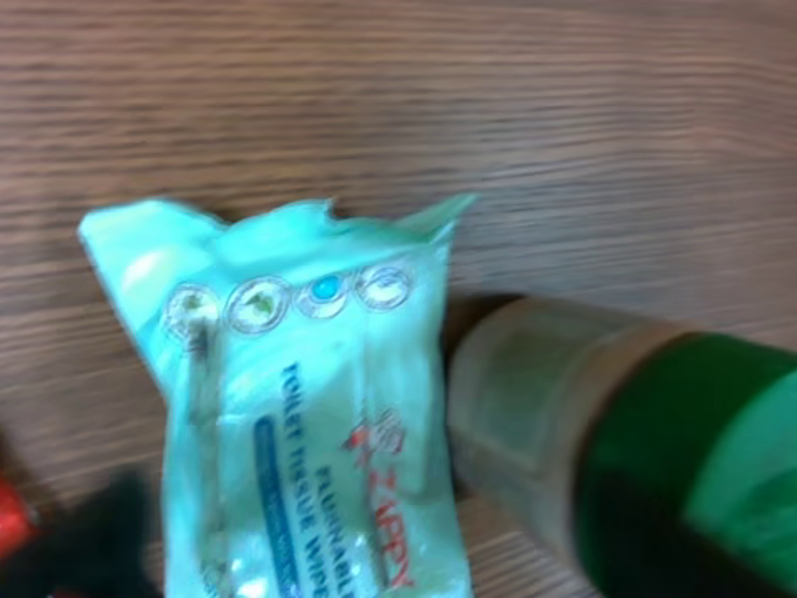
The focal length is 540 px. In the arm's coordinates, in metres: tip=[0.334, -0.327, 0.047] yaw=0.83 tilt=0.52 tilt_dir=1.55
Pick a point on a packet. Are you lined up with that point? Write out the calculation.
Packet: pixel (281, 306)
Going straight down, the gripper lands at: (318, 430)
Gap right in the image ≈ -0.010 m
Gap up in the image ≈ 0.030 m
Image right, in the arm's axes = (cos(yaw), sin(yaw)) = (cos(0.83), sin(0.83)) = (0.675, 0.738)
Image up, in the arm's axes = (-sin(yaw), cos(yaw)) = (-0.738, 0.675)
Move = gap right · image right + gap up · image up = -0.010 · (0.675, 0.738) + 0.030 · (-0.738, 0.675) = (-0.029, 0.013) m
Target = tip + move = (0.334, -0.327) + (-0.029, 0.013) = (0.305, -0.314) m
Length of the move = √((-0.029)² + 0.013²) = 0.032 m
Lined up (within 0.02 m)? 0.032 ≥ 0.02, so no
